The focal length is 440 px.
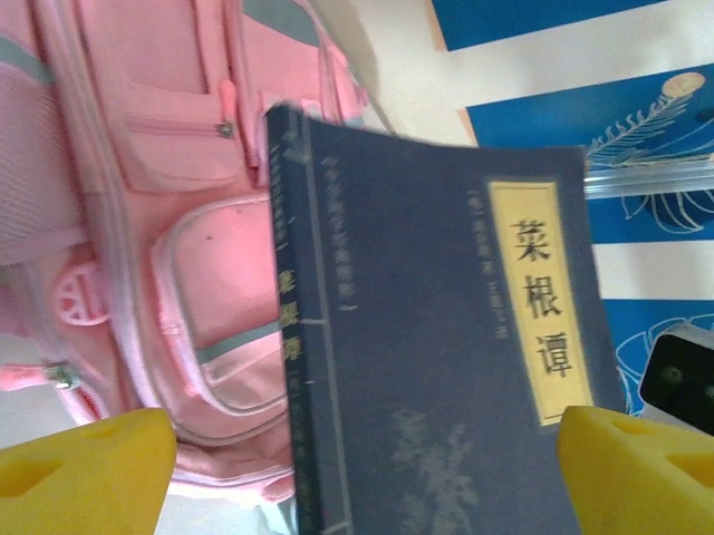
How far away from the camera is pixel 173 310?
9.94 inches

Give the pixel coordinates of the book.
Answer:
[446,369]

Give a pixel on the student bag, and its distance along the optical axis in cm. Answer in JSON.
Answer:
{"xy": [213, 290], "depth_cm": 28.1}

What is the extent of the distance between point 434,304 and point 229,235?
19.3cm

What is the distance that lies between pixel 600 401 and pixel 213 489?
23.6 centimetres

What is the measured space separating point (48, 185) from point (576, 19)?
60.6cm

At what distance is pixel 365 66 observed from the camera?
0.662 m

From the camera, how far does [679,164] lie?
0.793 m

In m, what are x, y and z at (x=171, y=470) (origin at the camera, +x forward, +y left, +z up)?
(0.097, 0.041, -0.045)

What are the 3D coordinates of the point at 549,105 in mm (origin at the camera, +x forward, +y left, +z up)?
(698, -307, 259)

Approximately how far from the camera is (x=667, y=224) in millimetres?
809

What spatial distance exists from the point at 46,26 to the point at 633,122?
2.602 ft

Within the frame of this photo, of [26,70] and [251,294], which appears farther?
[251,294]

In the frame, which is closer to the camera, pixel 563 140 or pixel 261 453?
pixel 261 453

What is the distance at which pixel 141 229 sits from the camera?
0.808 ft

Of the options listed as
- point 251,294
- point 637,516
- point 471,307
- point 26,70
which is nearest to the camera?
point 637,516

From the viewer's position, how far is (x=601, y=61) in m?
0.604

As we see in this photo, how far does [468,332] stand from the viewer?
15.1 cm

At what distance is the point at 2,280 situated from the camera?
0.669ft
